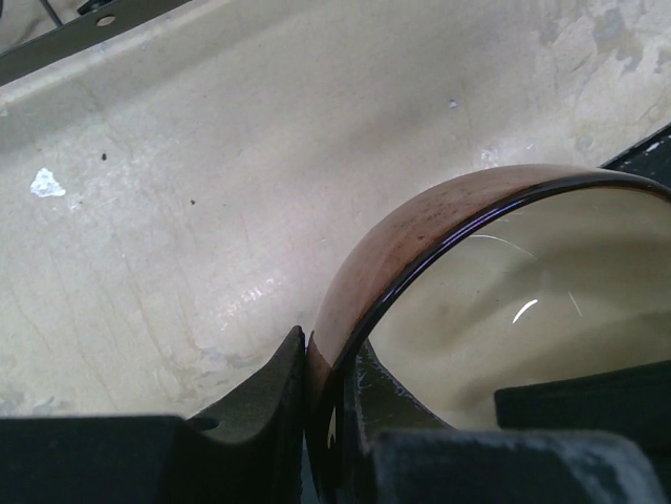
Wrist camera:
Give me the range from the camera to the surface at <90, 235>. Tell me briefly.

Looks like 27.9 cm.

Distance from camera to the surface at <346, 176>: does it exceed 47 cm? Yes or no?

no

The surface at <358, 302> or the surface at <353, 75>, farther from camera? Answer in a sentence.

The surface at <353, 75> is more distant.

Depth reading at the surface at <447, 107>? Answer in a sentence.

That's 29.4 cm.

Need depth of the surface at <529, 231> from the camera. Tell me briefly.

14.8 cm from the camera.

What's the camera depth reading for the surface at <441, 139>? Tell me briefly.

Around 30.0 cm.

